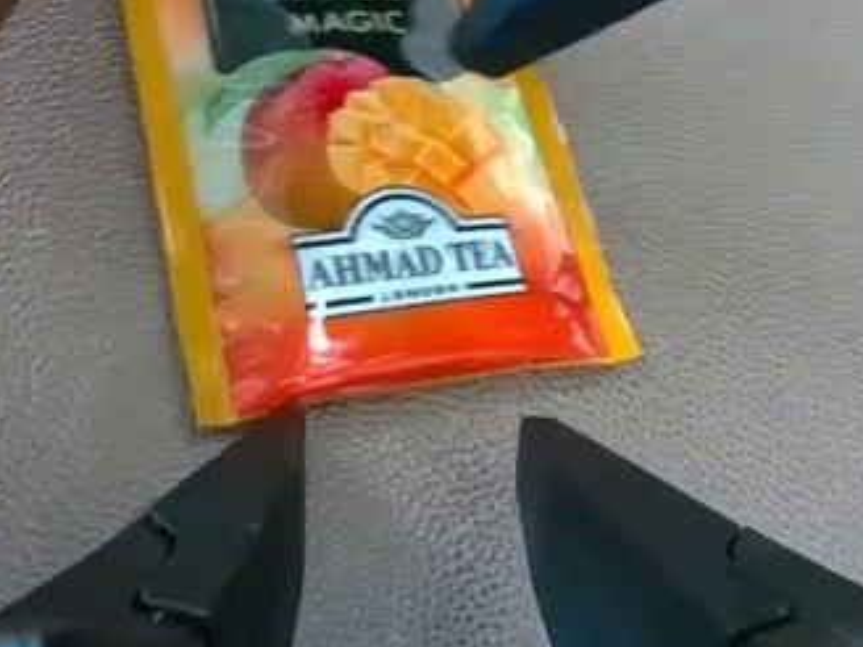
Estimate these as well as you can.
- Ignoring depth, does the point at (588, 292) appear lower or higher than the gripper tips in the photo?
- In the photo, the point at (588, 292) appears higher than the gripper tips.
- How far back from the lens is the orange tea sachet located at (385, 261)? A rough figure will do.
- Looking through the camera, the orange tea sachet located at (385, 261) is about 5 inches away.
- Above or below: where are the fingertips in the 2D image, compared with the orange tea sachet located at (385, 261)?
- The fingertips appear below the orange tea sachet located at (385, 261) in the 2D image.
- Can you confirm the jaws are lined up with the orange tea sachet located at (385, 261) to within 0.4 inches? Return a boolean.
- false
